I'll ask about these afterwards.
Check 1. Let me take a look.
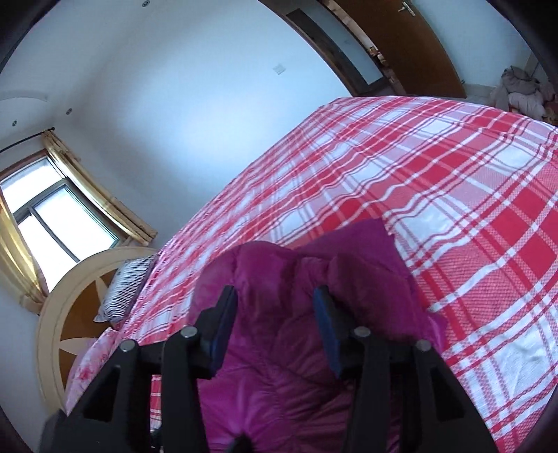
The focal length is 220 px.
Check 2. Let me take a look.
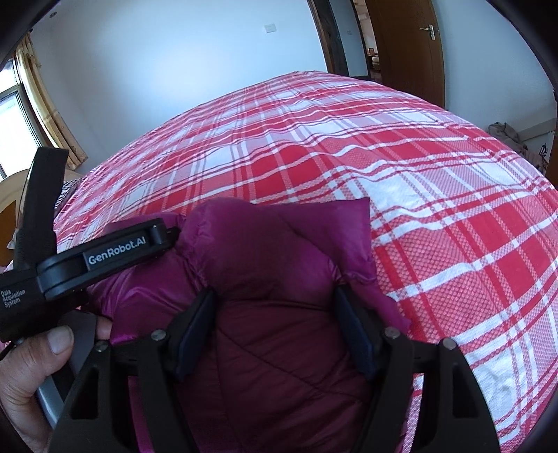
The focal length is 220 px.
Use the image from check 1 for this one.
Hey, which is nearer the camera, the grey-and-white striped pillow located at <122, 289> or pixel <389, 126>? pixel <389, 126>
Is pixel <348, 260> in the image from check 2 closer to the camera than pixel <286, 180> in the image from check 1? yes
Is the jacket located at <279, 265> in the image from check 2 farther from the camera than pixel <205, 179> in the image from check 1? no
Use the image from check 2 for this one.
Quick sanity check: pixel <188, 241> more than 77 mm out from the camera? yes
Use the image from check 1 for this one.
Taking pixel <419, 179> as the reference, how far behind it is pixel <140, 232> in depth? 1401 mm
